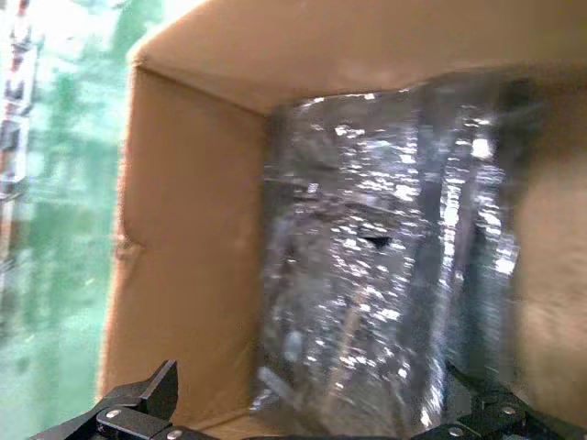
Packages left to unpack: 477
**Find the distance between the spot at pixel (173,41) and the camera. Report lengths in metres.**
0.180 m.

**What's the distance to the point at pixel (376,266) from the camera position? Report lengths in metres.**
0.207 m.

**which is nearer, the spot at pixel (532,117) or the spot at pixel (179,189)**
The spot at pixel (532,117).

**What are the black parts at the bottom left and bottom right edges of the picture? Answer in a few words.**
The gripper's fingers

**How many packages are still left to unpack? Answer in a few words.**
477 packages

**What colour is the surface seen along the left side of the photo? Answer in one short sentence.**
The surface on the left is green.

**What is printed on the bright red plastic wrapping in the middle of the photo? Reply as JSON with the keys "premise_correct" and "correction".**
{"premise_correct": false, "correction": "The plastic wrapping is not bright red; it looks dark grey or black and shiny."}

